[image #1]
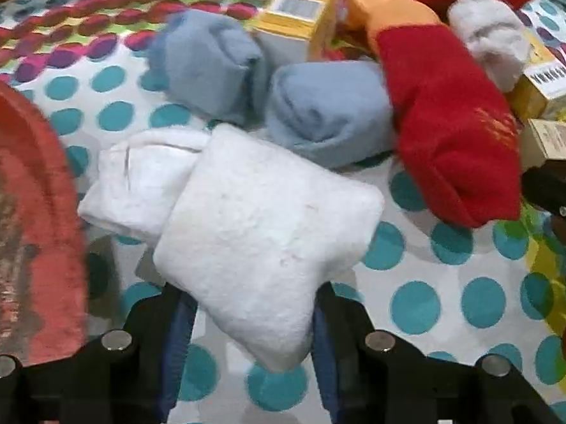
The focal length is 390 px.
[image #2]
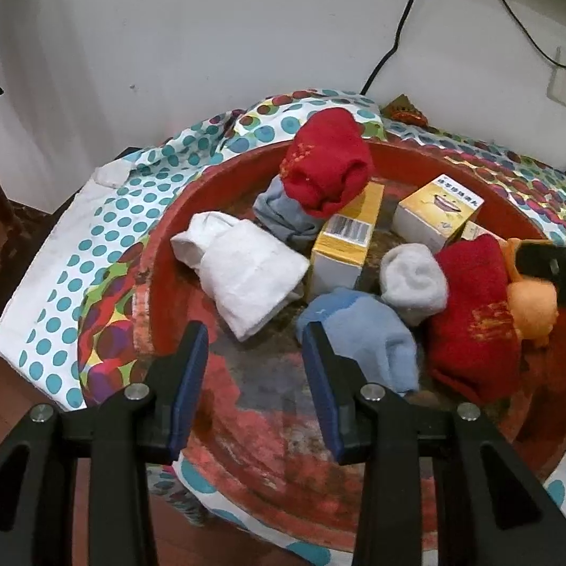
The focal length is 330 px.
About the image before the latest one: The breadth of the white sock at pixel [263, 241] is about 4.1 cm.
